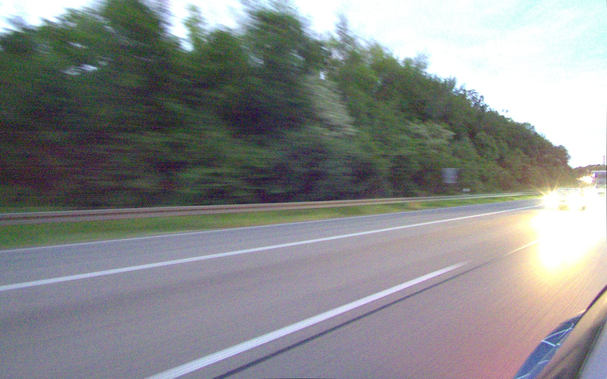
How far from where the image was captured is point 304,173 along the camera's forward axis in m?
25.8

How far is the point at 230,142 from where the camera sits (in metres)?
23.6

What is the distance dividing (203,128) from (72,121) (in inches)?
459

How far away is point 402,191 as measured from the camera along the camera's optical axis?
36107 millimetres

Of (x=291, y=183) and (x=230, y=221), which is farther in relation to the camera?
(x=291, y=183)

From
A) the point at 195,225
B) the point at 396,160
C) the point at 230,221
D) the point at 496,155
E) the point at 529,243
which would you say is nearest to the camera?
the point at 529,243

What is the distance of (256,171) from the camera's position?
976 inches

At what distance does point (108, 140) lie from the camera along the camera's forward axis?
26041mm

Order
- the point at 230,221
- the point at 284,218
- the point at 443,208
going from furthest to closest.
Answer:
1. the point at 443,208
2. the point at 284,218
3. the point at 230,221

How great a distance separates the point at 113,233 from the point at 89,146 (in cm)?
2152

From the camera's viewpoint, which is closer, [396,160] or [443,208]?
[443,208]

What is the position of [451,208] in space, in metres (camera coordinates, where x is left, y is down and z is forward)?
(-10.48, 1.49, 21.67)

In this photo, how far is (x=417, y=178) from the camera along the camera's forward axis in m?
44.1

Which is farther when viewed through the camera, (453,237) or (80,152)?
(80,152)

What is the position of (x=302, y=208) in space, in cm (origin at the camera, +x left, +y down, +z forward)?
(-16, 105, 1526)

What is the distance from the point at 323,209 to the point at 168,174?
1721 centimetres

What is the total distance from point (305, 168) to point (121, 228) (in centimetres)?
1576

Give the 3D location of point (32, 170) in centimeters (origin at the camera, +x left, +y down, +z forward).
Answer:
(2309, -125, 2710)

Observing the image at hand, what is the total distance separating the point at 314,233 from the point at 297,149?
51.0 feet

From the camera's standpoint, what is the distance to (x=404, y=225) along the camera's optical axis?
12.0m

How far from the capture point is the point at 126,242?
8.46 meters

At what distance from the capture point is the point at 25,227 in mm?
8753

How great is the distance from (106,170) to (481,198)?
33615 mm
